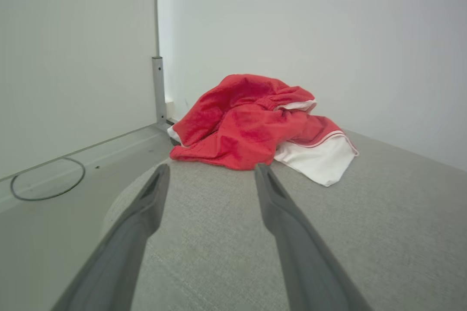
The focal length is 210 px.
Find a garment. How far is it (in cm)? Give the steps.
Pixel: (248, 124)
Edge pixels: (188, 112), (349, 140)
Size in the image = sqrt((349 - 188)**2 + (140 - 112)**2) = 163 px
True size ~ 29.8 cm
Distance = focal length * true size / size in the image = 210 * 29.8 / 163 = 38.4 cm
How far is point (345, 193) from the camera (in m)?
0.291
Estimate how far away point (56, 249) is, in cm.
61.1
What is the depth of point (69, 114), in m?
0.767
